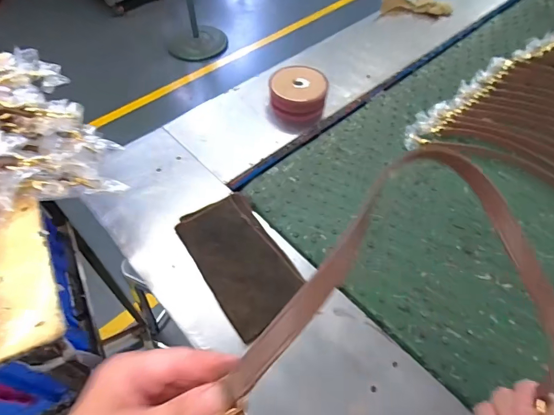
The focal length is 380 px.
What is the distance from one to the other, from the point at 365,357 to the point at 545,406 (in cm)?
26.4

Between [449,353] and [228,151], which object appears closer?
[449,353]

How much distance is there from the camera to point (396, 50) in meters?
0.95

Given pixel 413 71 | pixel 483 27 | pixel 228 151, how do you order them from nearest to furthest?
pixel 228 151 < pixel 413 71 < pixel 483 27

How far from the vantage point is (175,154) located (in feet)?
2.42

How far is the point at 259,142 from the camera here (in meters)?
0.76

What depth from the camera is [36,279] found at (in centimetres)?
35.0

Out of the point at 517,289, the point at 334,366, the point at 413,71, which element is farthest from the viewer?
the point at 413,71

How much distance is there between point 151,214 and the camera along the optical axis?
679mm

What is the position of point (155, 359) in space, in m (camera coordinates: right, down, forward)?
(-0.075, 0.093, 0.236)

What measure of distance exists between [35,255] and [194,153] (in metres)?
0.41

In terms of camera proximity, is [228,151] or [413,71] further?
[413,71]

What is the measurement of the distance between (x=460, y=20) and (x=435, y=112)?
1.393 feet

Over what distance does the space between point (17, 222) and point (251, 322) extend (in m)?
0.31

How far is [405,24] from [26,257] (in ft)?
3.38

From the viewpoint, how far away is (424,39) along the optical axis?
98.3 centimetres

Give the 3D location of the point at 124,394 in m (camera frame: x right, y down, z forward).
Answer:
(-0.090, 0.110, 0.226)

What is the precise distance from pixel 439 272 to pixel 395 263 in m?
0.07

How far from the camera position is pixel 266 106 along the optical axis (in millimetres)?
829

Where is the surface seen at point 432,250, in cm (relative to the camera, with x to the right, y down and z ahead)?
(26.2, 7.2, 64.1)

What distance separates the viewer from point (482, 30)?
3.415 feet

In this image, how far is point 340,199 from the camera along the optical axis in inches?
27.73

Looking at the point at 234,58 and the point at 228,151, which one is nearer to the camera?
the point at 228,151
